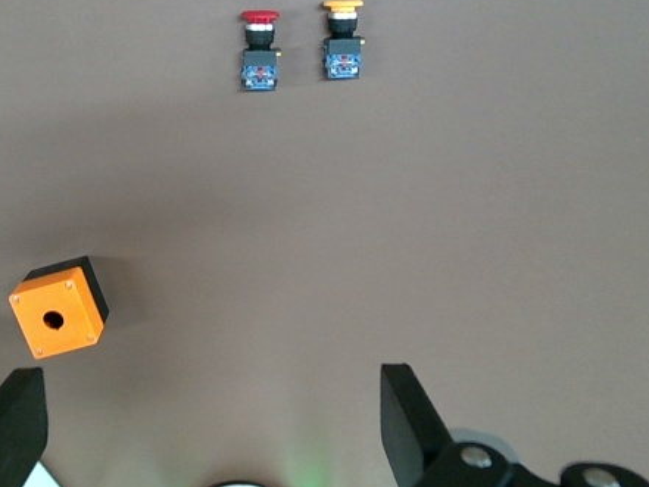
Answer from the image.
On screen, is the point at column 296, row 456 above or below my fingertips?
The point at column 296, row 456 appears below the fingertips in the picture.
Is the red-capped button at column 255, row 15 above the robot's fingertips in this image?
Yes.
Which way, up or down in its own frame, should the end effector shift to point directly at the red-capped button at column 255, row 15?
For pointing at the red-capped button at column 255, row 15, the required vertical shift in the gripper's own frame is up.
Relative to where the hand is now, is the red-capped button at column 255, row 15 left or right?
In the photo, the red-capped button at column 255, row 15 is found to the right of the gripper.
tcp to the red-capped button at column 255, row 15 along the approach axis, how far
Counting only the direction the gripper points, the red-capped button at column 255, row 15 is ahead of the jaw tips by 41.3 centimetres.
